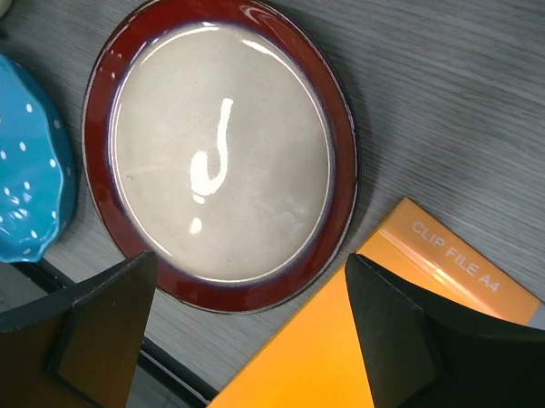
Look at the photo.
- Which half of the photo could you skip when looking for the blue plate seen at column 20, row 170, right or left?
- Right
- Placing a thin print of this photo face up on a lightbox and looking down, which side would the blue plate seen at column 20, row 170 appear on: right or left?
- Left
